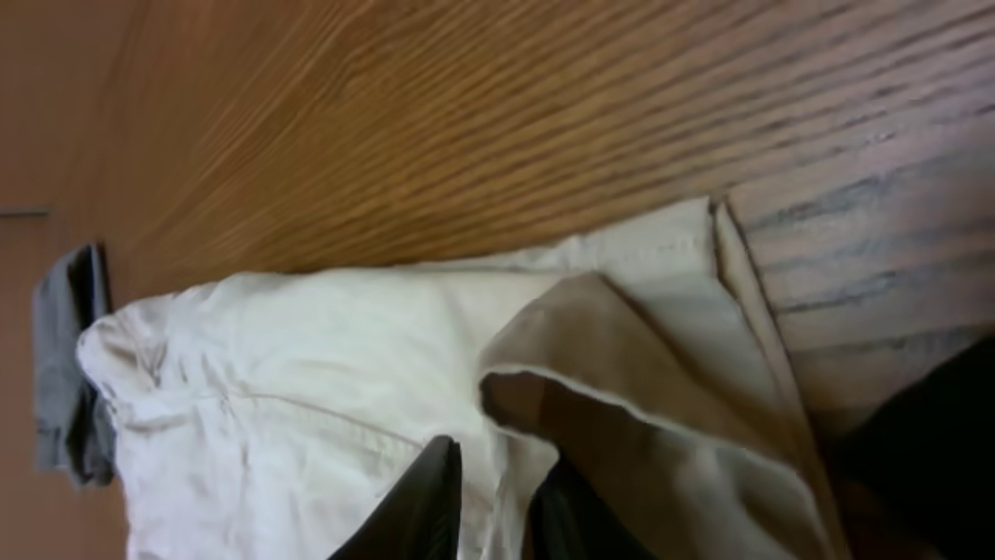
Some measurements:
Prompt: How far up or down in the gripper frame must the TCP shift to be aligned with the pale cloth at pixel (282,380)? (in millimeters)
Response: Move the gripper 53 mm down.

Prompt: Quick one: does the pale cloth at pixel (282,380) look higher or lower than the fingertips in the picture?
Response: In the picture, the pale cloth at pixel (282,380) appears higher than the fingertips.

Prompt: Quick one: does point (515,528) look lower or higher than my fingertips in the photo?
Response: Point (515,528) is lower in the photo.

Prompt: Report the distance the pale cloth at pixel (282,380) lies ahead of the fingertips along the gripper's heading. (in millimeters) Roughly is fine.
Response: 99 mm more.

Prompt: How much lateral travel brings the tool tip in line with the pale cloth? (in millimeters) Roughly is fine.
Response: It's 87 mm left.

